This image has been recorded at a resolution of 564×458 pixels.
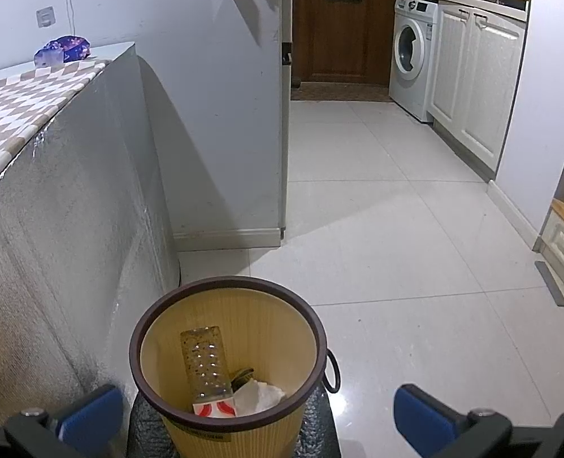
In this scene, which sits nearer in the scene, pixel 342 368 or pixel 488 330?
pixel 342 368

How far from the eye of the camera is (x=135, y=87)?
3.204 ft

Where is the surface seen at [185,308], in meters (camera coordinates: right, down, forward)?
(-0.138, 0.112, 0.586)

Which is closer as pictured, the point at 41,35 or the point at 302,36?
the point at 41,35

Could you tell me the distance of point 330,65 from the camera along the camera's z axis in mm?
3159

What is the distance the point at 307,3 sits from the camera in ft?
9.364

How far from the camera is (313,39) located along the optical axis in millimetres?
3025

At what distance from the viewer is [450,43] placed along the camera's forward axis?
212.2cm

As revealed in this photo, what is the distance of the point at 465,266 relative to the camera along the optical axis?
4.732ft

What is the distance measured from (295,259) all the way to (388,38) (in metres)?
2.414

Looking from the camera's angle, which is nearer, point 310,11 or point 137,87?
point 137,87

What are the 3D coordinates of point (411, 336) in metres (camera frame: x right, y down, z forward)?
(0.382, 0.306, 1.168)

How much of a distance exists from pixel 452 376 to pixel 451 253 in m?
0.575

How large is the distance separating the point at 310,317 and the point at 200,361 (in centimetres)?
17.3

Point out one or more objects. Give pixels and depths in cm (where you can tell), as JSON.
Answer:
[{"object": "washing machine", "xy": [411, 56], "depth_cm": 257.4}, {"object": "clear plastic bottle", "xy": [204, 361]}, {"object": "yellow trash bin", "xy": [230, 435], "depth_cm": 43.4}]

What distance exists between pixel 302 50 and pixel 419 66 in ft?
3.199

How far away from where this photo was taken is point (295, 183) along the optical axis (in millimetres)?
1891

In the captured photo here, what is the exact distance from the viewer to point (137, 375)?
45.0 centimetres
